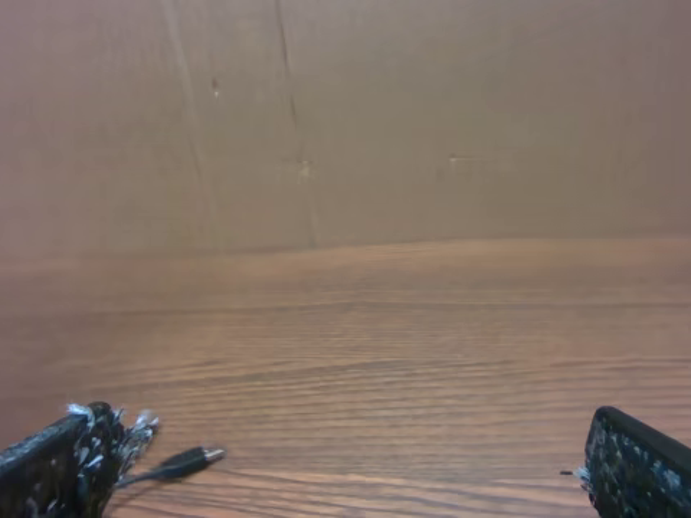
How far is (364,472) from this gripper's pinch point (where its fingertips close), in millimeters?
239

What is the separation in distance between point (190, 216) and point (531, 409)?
1.720 ft

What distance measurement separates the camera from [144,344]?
0.49m

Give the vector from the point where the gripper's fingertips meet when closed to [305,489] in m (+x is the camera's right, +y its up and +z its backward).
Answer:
(-0.028, -0.115, -0.208)

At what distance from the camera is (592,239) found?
0.57 meters

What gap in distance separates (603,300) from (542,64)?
27.3 cm

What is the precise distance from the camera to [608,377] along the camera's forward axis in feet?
1.17

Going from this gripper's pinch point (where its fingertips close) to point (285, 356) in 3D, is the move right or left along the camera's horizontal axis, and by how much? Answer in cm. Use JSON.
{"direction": "left", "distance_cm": 5.8}

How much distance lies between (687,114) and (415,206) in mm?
328

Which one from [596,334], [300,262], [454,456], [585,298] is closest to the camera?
[454,456]

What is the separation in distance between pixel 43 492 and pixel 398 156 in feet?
1.83

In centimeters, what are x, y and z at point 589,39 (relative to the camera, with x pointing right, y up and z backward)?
(27.0, 24.2, -50.1)

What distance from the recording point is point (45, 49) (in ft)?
2.02

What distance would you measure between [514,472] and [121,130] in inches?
24.60

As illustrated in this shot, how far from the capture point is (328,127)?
1.944 ft

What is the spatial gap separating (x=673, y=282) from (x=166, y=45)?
643mm

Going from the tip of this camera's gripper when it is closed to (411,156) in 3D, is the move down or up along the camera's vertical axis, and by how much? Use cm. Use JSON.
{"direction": "up", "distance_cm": 16.5}

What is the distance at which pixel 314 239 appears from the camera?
2.165ft

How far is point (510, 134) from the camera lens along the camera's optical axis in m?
0.56

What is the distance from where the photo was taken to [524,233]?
603 mm

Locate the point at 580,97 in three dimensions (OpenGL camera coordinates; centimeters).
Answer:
(27.2, 18.7, -52.6)

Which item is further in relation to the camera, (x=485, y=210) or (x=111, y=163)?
(x=111, y=163)

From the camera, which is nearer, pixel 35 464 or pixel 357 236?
pixel 35 464

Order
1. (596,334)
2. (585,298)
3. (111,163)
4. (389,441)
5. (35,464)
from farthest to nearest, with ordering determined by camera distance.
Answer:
(111,163) > (585,298) > (596,334) > (389,441) > (35,464)

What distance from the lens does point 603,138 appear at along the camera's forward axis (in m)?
0.54

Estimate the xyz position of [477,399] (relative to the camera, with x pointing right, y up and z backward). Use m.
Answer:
(0.101, -0.108, -0.354)

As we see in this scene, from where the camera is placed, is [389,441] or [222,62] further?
[222,62]
